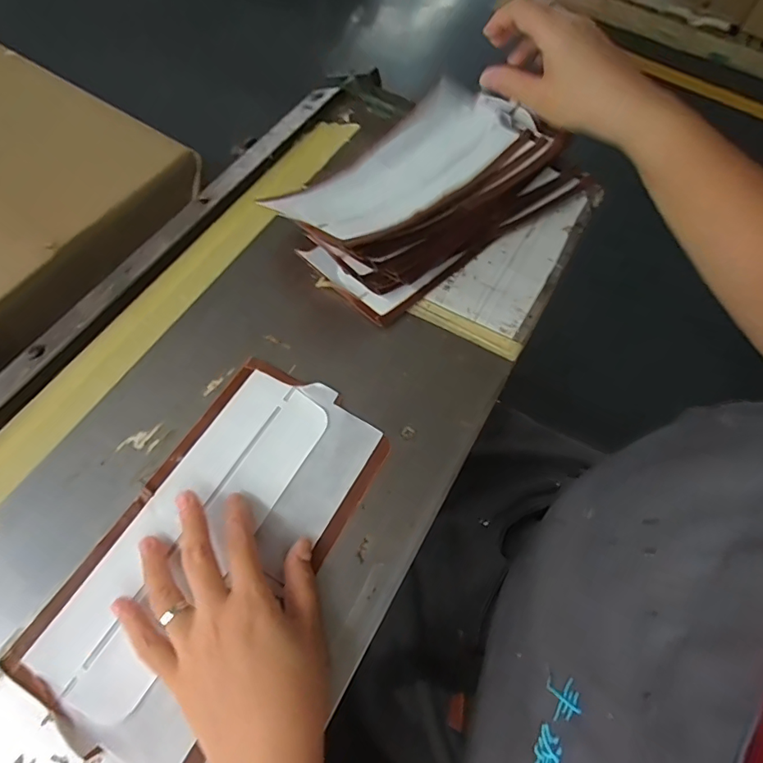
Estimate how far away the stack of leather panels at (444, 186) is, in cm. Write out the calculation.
Opposite edges: (316, 271), (537, 119)
True size ≈ 22.8 cm
Size in the image = √((537 − 316)² + (271 − 119)²) = 268 px
Focal length ≈ 500 px
Distance from the camera = focal length × true size / size in the image = 500 × 22.8 / 268 = 42.5 cm
